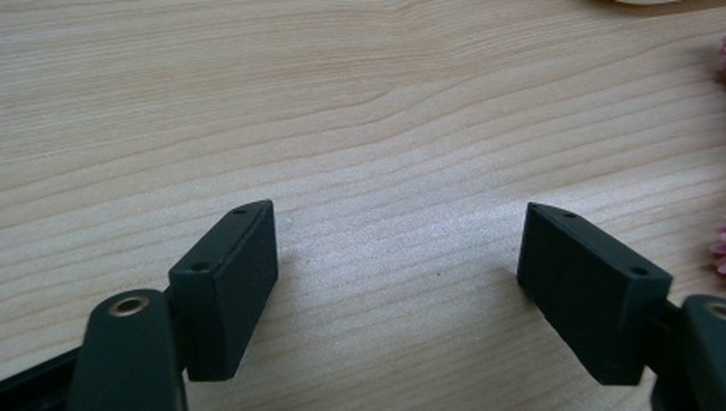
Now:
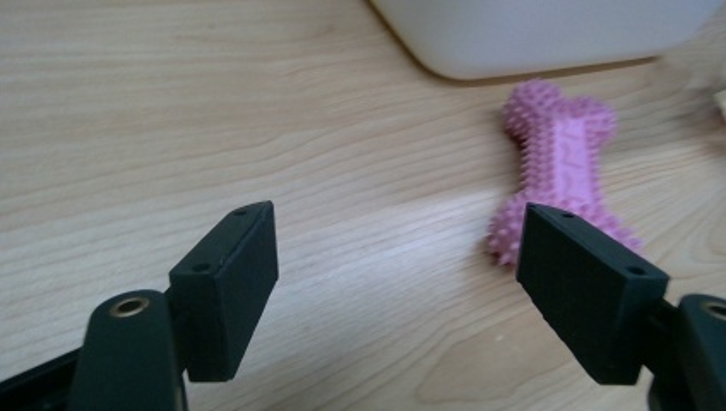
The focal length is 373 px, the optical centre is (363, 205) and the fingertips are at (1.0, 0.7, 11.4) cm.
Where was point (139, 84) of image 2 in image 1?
[222, 29]
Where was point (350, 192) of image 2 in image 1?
[489, 168]
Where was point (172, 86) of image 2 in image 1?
[259, 30]
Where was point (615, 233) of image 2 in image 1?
out of view
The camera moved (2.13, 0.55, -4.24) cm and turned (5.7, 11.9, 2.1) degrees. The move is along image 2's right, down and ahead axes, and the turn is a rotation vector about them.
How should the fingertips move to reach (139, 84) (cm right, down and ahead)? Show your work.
Match in image 1: (222, 29)
Lens distortion: small
Without the rotation = (222, 29) rotated by (-5.7, -11.9, -2.1) degrees = (127, 63)
Disparity in y = 63 - 84 = -21 px
Pixels from centre = 63 - 205 = -142 px
Depth = (focal length * move down - pixels from centre * move ahead) / disparity = (373 * 0.55 - (-142) * (-4.24)) / (-21) = (205.15 - 602.08) / (-21) = -396.93 / (-21) = 18.9 cm
Right of the camera ~ -11.5 cm
Down from the camera ~ -6.2 cm
From the fingertips = (right, down, depth) - fingertips = (-11.5, -6.2, 18.9) - (1.0, 0.7, 11.4) = (-12.5, -6.9, 7.5) cm
Is that point where the fingertips would close? no
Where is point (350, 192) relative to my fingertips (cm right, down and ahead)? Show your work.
Match in image 1: (489, 168)
Lens distortion: small
Without the rotation = (489, 168) rotated by (-5.7, -11.9, -2.1) degrees = (406, 203)
Disparity in x = 406 - 350 = 56 px
Pixels from centre = 406 - 363 = 43 px
Depth = (focal length * move right - pixels from centre * move ahead) / disparity = (373 * 2.13 - 43 * (-4.24)) / 56 = (794.49 - (-182.32)) / 56 = 976.81 / 56 = 17.4 cm
Right of the camera = (x - centre x) * depth / focal length = (350 - 363) * 17.4 / 373 = -0.6 cm
Down from the camera = (y - centre y) * depth / focal length = (192 - 205) * 17.4 / 373 = -0.6 cm
From the fingertips = (right, down, depth) - fingertips = (-0.6, -0.6, 17.4) - (1.0, 0.7, 11.4) = (-1.6, -1.3, 6.0) cm
Is that point where the fingertips would close? no
